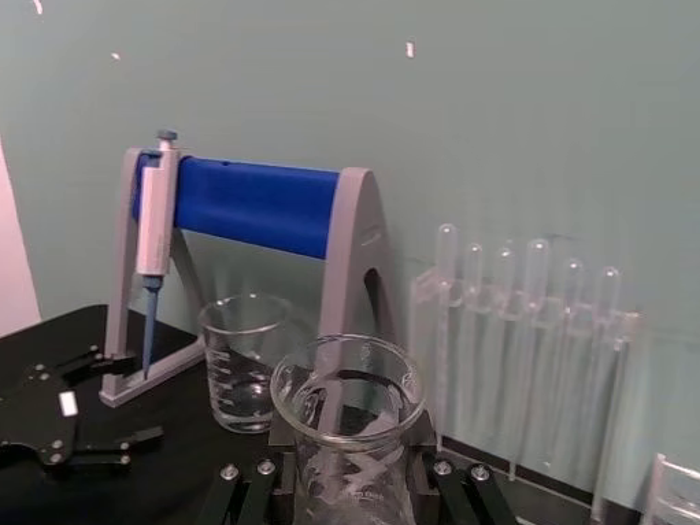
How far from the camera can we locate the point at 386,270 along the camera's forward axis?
0.457 m

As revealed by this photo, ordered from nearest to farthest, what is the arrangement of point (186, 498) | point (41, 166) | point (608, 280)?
point (608, 280) → point (186, 498) → point (41, 166)

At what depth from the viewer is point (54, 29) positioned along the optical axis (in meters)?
0.733

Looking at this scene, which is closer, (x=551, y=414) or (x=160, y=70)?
(x=551, y=414)

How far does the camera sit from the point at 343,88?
0.492m

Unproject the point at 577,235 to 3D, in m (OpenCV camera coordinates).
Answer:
(0.171, -0.021, 0.413)

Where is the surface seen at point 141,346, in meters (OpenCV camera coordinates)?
(-0.275, 0.110, 0.701)

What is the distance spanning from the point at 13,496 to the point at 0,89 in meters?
0.717

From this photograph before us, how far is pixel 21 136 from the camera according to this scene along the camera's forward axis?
881 millimetres

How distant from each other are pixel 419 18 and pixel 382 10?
3.6cm

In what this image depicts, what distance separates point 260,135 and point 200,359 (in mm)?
296

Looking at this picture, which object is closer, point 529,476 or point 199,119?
point 529,476

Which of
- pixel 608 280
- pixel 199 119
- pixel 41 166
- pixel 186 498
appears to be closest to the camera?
pixel 608 280

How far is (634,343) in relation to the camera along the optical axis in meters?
0.412

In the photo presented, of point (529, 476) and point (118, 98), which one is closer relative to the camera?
point (529, 476)

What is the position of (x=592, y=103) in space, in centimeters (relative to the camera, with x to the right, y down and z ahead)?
(16.8, -11.1, 38.0)

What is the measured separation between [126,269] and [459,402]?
1.160 ft

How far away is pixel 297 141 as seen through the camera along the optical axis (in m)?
0.542

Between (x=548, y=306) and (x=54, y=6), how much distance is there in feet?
2.449

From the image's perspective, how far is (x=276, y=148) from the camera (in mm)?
561

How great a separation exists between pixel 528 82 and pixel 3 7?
812 mm

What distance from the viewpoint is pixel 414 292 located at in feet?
1.387

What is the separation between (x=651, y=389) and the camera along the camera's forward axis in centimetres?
41.5
